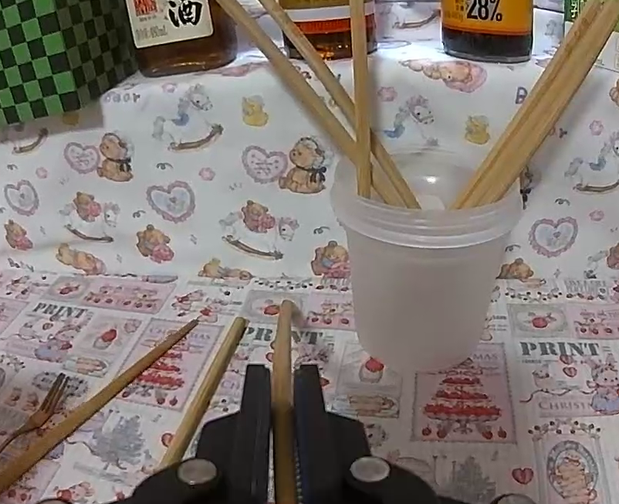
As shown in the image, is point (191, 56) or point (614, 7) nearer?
point (614, 7)

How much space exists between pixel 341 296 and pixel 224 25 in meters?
0.20

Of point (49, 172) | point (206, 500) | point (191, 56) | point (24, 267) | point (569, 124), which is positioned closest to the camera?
point (206, 500)

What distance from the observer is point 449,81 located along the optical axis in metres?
0.24

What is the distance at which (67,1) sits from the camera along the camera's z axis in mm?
229

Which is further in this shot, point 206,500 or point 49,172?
point 49,172

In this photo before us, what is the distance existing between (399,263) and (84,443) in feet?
0.62

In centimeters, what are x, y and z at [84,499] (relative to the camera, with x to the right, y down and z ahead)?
(-10.8, 12.1, 18.8)

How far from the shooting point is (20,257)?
1.178 feet

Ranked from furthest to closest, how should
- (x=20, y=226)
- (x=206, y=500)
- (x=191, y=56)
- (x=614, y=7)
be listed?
(x=20, y=226), (x=191, y=56), (x=614, y=7), (x=206, y=500)

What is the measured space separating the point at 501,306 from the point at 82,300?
0.30 m

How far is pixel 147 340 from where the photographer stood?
0.29 m

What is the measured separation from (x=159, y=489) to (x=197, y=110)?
24.4 centimetres

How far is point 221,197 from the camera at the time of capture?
309 mm

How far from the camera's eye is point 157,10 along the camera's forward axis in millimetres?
267

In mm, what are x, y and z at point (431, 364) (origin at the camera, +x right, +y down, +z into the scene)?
(67, 61, 248)

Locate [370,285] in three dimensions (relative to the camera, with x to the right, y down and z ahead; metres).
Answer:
(0.031, 0.017, 0.234)

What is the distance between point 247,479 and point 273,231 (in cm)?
24.7

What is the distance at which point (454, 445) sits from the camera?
0.681 ft

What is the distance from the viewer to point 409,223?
0.20m

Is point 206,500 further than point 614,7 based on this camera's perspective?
No

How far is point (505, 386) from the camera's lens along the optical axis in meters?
0.23

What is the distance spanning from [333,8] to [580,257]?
233 millimetres
